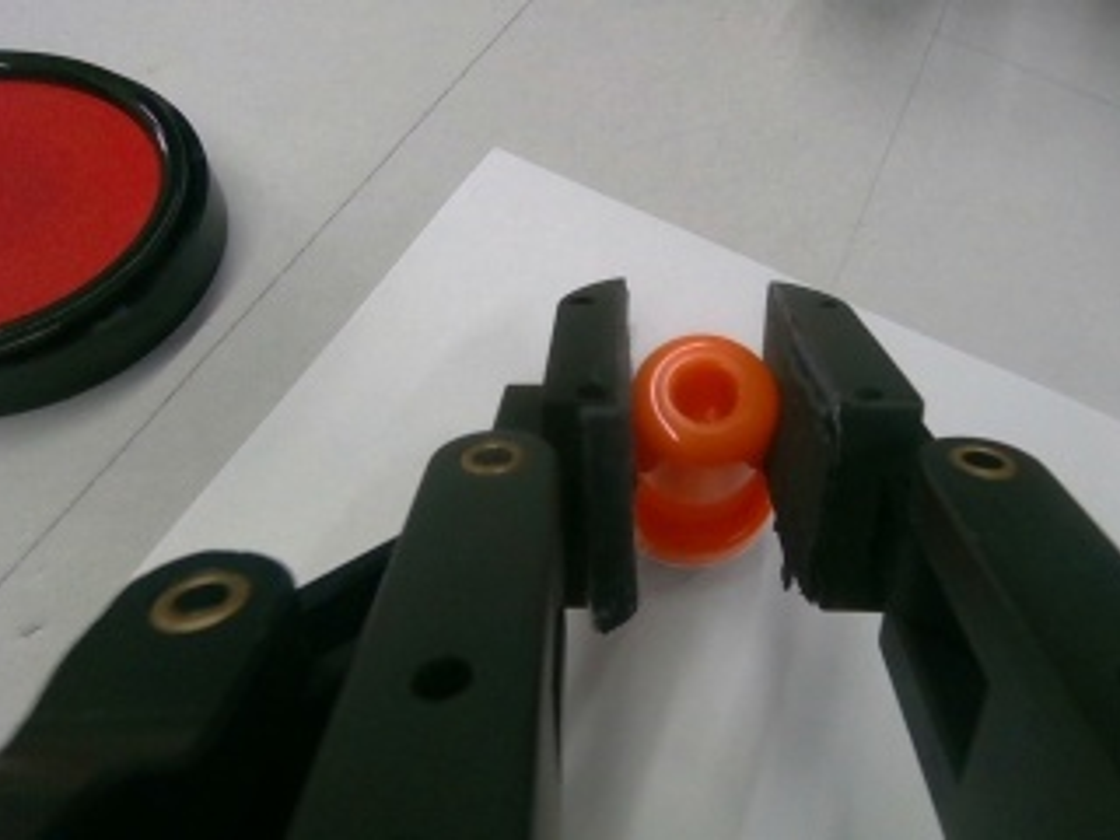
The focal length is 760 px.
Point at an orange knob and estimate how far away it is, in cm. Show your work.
Location: (701, 383)
Opposite edges: (705, 337), (705, 565)
Size in pixels = 565 − 337 = 228 px
True size ≈ 3.1 cm
Depth = focal length × true size ÷ size in pixels = 760 × 3.1 ÷ 228 = 10.3 cm
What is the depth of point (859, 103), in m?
0.179
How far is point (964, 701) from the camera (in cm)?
6.6
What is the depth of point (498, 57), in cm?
17.0
